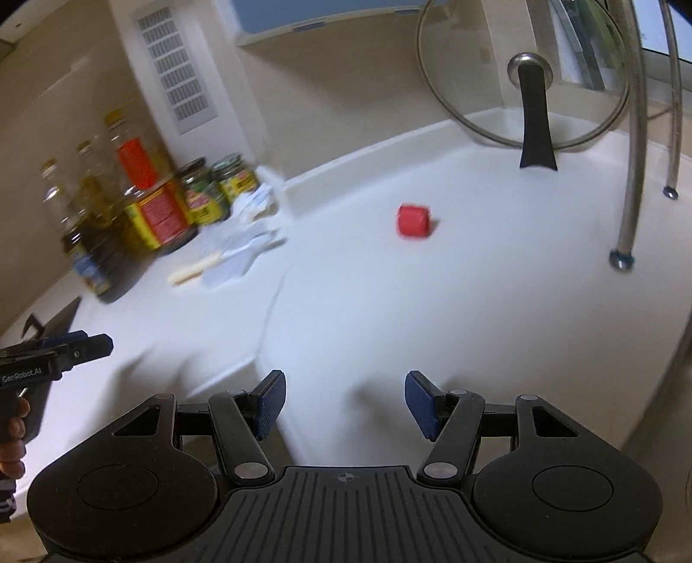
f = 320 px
Which is closer: the spot at x=462, y=68, the spot at x=516, y=303?
A. the spot at x=462, y=68
B. the spot at x=516, y=303

B.

What is the depth value of the spot at x=612, y=263?
A. 326 mm
B. 216 mm

B.

The spot at x=573, y=237 or the spot at x=202, y=91: which one is farther away from the camera?
A. the spot at x=202, y=91
B. the spot at x=573, y=237

A.

What's the as-the-crow-flies distance from the spot at x=516, y=303 to the spot at x=202, y=91?
A. 4236 mm
B. 2215 mm
C. 1159 mm
D. 606 mm

D.

